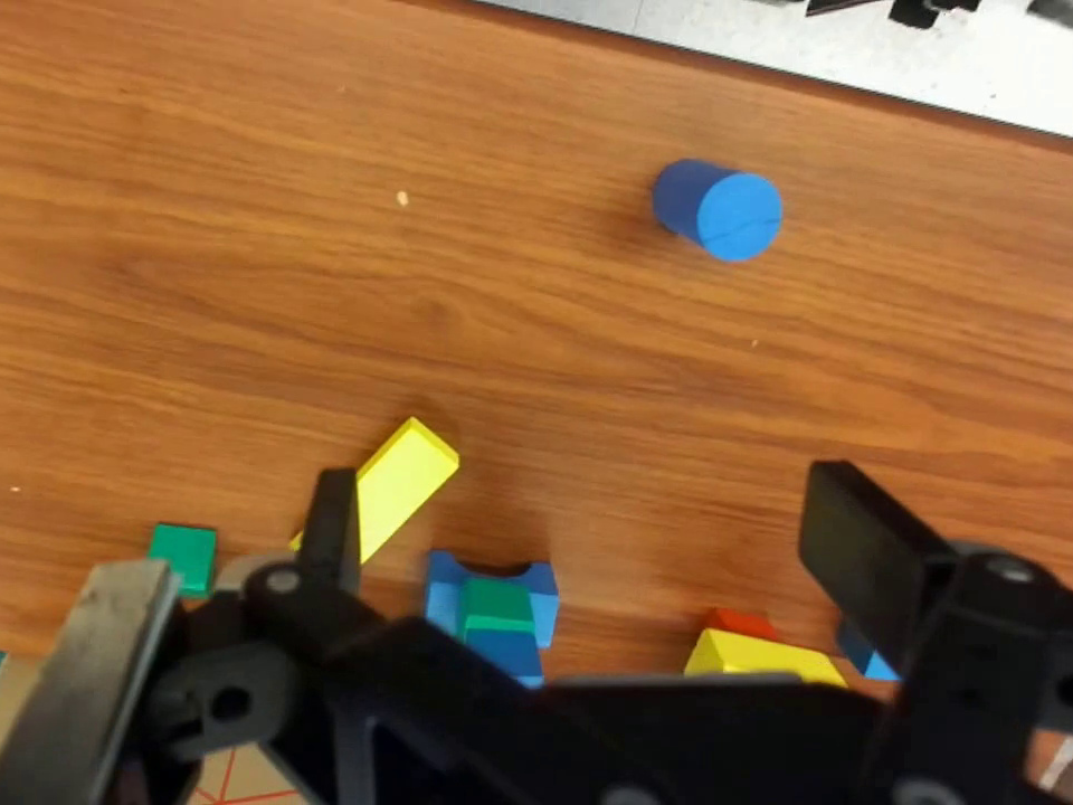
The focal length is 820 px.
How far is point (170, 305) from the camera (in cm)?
36.2
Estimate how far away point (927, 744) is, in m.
0.075
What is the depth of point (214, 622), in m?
0.113
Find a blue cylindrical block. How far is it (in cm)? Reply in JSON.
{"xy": [717, 202], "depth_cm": 28.9}
